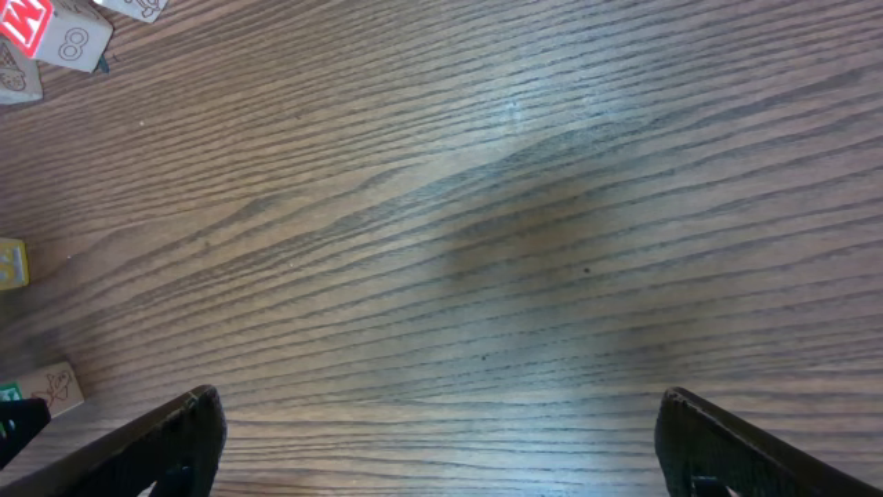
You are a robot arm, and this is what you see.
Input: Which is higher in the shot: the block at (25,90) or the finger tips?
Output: the block at (25,90)
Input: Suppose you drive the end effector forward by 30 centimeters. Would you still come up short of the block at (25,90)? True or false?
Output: false
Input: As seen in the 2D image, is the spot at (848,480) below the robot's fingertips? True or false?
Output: true
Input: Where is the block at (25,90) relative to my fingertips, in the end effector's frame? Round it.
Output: left 9 inches; up 2 inches; forward 8 inches
